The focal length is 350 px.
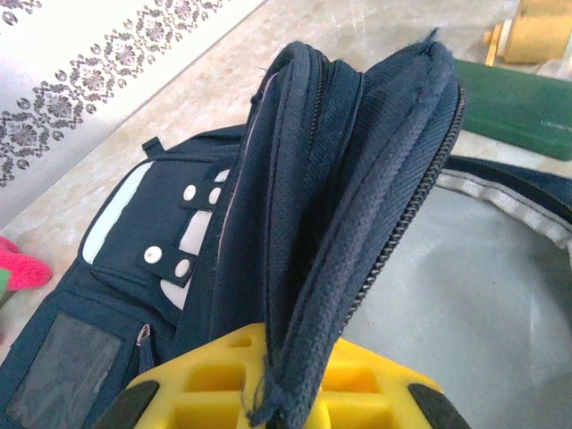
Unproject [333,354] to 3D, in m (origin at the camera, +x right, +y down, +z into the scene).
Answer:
(0.011, 0.029, 0.074)

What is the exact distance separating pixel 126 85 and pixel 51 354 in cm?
40.7

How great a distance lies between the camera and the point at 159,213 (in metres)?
0.30

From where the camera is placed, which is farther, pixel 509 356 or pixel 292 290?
pixel 509 356

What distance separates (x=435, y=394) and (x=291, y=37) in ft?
1.87

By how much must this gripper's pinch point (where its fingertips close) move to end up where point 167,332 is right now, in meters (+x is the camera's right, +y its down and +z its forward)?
(-0.081, 0.048, 0.155)

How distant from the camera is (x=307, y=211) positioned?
8.5 centimetres

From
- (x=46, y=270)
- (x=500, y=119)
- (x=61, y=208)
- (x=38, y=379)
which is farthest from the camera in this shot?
(x=61, y=208)

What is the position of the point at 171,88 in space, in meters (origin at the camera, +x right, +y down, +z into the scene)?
(-0.173, -0.204, 0.555)

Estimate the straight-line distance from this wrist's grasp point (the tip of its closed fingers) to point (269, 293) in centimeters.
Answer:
2.6

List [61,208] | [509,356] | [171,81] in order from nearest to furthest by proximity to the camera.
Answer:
1. [509,356]
2. [61,208]
3. [171,81]

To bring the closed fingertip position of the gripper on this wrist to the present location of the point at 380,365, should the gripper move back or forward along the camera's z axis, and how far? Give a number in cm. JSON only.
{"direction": "back", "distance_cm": 2.4}

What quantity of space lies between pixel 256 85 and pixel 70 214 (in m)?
0.30

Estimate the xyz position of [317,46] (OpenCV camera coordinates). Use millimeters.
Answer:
(54, -246, 504)

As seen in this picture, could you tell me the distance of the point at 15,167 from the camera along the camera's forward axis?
47.0 cm

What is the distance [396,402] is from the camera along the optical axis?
0.06 m

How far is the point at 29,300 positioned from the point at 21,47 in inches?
11.93

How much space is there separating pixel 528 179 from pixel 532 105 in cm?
21.1

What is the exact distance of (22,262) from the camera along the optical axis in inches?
14.51

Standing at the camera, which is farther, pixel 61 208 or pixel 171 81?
pixel 171 81

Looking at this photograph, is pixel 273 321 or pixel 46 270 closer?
pixel 273 321

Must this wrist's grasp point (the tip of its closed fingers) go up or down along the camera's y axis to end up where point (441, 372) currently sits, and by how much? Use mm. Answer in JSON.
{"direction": "down", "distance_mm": 33}

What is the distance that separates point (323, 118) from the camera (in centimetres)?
9.2

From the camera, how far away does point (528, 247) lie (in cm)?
15.8

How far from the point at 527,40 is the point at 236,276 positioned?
40.9 cm

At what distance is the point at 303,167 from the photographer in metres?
0.09

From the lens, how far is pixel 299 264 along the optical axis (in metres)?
0.08
